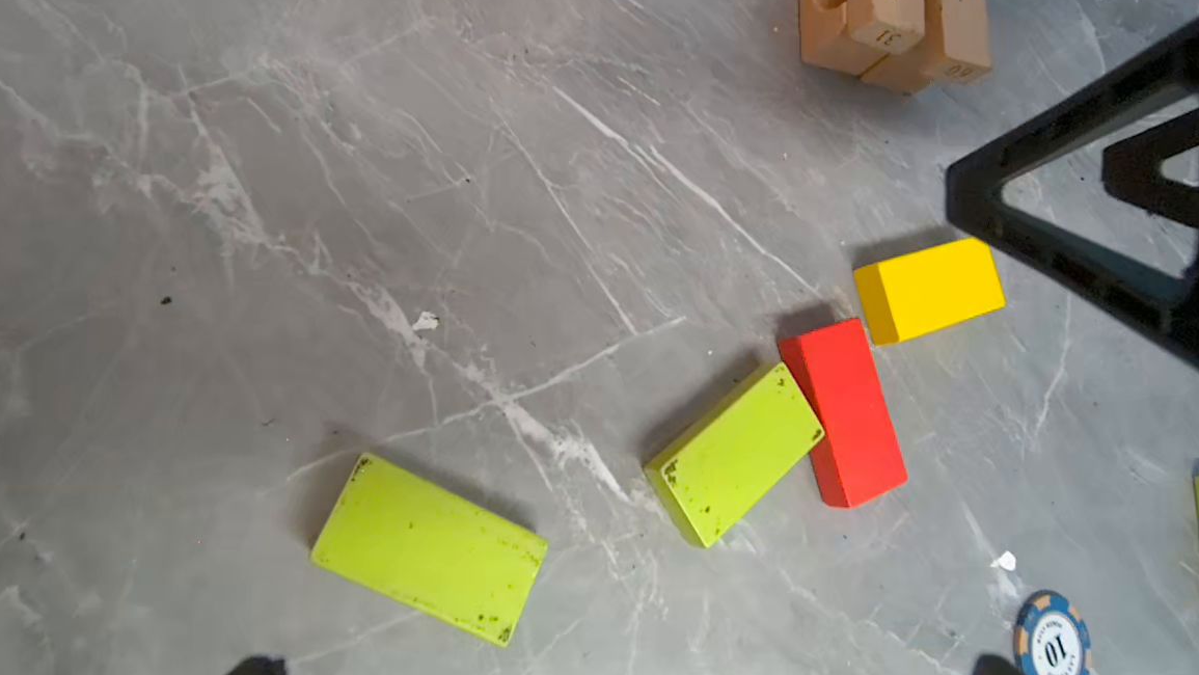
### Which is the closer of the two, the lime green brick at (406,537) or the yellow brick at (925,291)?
The lime green brick

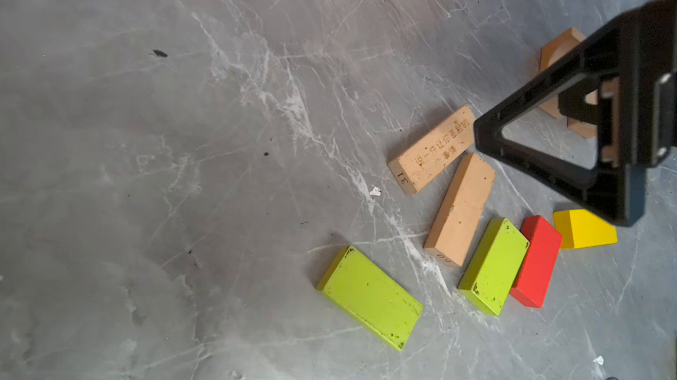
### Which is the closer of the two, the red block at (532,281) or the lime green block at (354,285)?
The lime green block

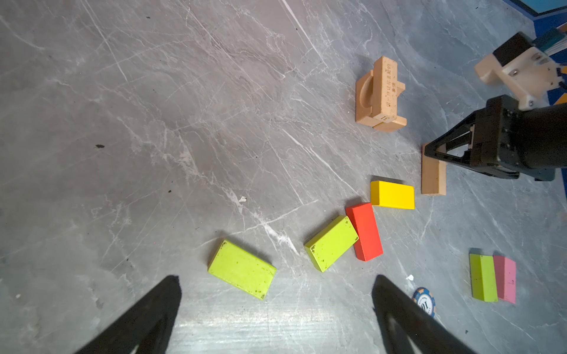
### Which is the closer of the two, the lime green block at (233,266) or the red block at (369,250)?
The lime green block

